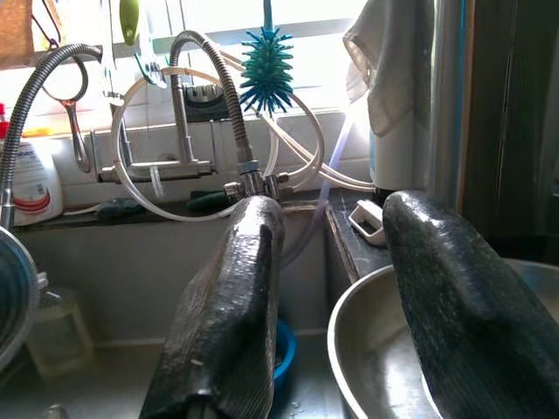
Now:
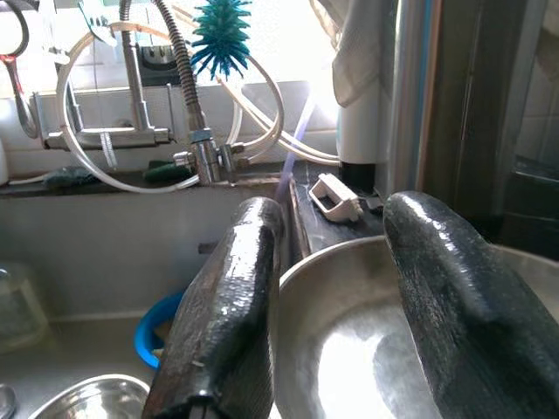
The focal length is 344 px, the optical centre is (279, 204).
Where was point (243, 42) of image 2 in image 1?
[287, 82]
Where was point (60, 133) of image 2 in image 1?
[113, 168]
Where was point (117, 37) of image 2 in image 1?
[167, 81]
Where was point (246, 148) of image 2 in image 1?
[290, 178]
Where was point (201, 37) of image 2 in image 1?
[248, 79]
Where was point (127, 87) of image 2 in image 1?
[174, 124]
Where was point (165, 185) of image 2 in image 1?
[207, 214]
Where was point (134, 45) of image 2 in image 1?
[180, 87]
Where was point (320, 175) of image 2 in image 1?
[359, 202]
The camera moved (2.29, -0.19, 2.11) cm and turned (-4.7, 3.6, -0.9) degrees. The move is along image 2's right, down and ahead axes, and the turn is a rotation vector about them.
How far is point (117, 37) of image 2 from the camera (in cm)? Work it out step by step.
Same point in image 1: (167, 81)
Lens distortion: small
With the camera's turn undone = (167, 81) rotated by (4.7, -3.6, 0.9) degrees = (141, 43)
Disparity in x = 141 - 117 = 24 px
Pixels from centre = 141 - 279 = -138 px
Depth = (focal length * move right - pixels from centre * move ahead) / disparity = (344 * 2.29 - (-138) * 2.11) / 24 = (787.76 - (-291.18)) / 24 = 1078.94 / 24 = 45.0 cm
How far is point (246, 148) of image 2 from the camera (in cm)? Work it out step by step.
Same point in image 1: (290, 178)
Lens distortion: small
With the camera's turn undone = (290, 178) rotated by (4.7, -3.6, 0.9) degrees = (269, 149)
Disparity in x = 269 - 246 = 23 px
Pixels from centre = 269 - 279 = -10 px
Depth = (focal length * move right - pixels from centre * move ahead) / disparity = (344 * 2.29 - (-10) * 2.11) / 23 = (787.76 - (-21.1)) / 23 = 808.86 / 23 = 35.2 cm
